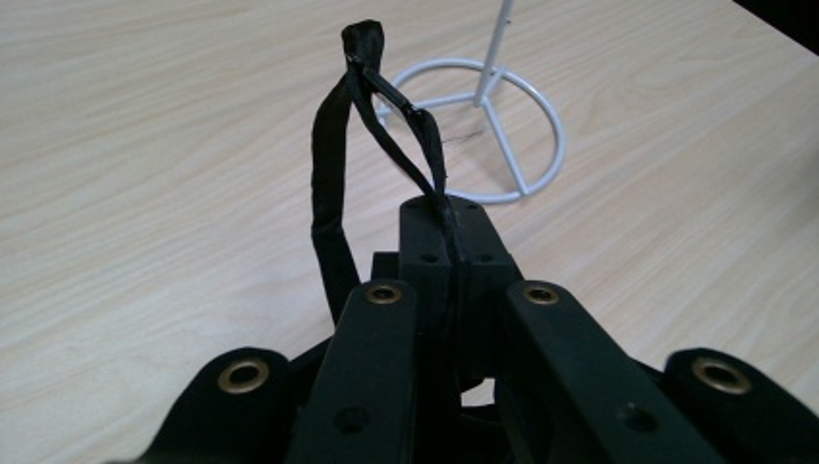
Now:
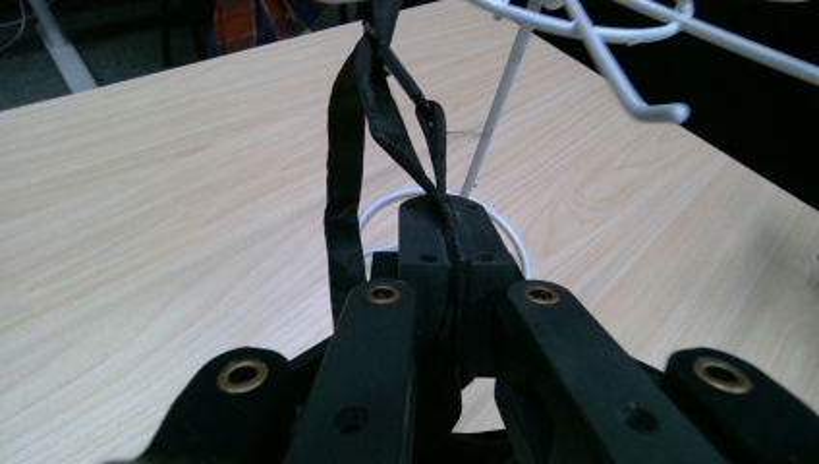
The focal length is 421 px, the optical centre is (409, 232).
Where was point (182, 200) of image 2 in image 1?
[224, 54]
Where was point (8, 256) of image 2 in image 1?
[70, 89]
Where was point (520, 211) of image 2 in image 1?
[562, 91]
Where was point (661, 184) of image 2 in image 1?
[728, 79]
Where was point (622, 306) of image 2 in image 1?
[659, 189]
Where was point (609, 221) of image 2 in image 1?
[659, 109]
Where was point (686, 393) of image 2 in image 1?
on the gripper
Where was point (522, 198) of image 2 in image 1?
[566, 79]
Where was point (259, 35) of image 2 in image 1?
out of view
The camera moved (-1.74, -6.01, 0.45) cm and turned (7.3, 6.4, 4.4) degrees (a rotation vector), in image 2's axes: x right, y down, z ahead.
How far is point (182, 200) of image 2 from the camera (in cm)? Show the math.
In image 1: (224, 54)
Lens distortion: small
With the camera's turn undone = (224, 54) rotated by (-7.3, -6.4, -4.4) degrees = (163, 122)
Shift in y = 122 − 200 = -78 px
Pixels from centre = 122 − 232 = -110 px
Depth = (focal length × move down − pixels from centre × move ahead) ÷ shift = (421 × (-6.01) − (-110) × 0.45) ÷ (-78) = (-2530.21 − (-49.5)) ÷ (-78) = -2480.71 ÷ (-78) = 31.8 cm
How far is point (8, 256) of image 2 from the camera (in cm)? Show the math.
In image 1: (70, 89)
Lens distortion: small
With the camera's turn undone = (70, 89) rotated by (-7.3, -6.4, -4.4) degrees = (-11, 165)
Shift in y = 165 − 256 = -91 px
Pixels from centre = 165 − 232 = -67 px
Depth = (focal length × move down − pixels from centre × move ahead) ÷ shift = (421 × (-6.01) − (-67) × 0.45) ÷ (-91) = (-2530.21 − (-30.15)) ÷ (-91) = -2500.06 ÷ (-91) = 27.5 cm
